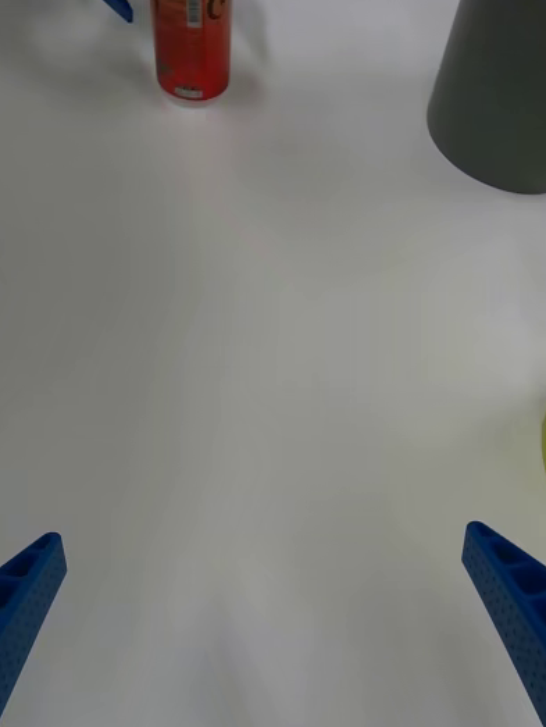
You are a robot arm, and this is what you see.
Seen from the camera, of the surface at [417, 36] and the surface at [338, 556] the further one is the surface at [417, 36].
The segment joining the surface at [279, 199] and the surface at [484, 445] has a length of 24.2 centimeters.
The surface at [484, 445] lies at roughly 37.0 centimeters from the camera.
The surface at [417, 36] lies at a distance from the surface at [338, 556] of about 52.6 centimeters.
Taking depth into account, the surface at [49, 385] and the surface at [530, 118] are 40.0 centimeters apart.
In this photo, of the surface at [279, 199] and the surface at [49, 385], the one closer to the camera is the surface at [49, 385].
From the look of it, the surface at [530, 118] is 42.3 centimeters from the camera.
